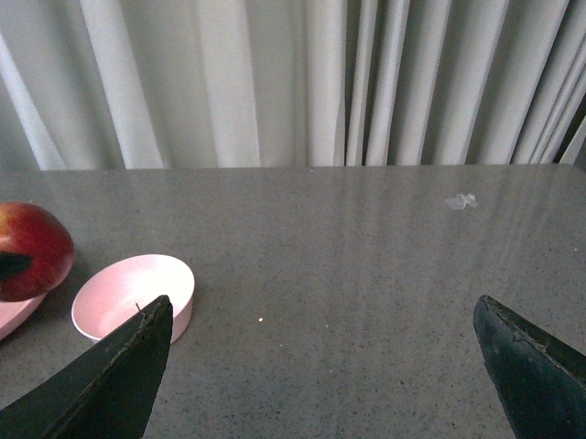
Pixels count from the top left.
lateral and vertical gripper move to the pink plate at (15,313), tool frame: 29.5 centimeters left; 19.6 centimeters down
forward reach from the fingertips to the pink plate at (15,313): 19.9 centimeters
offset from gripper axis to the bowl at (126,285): 19.7 centimeters left; 19.7 centimeters down
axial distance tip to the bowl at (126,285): 24.4 centimeters
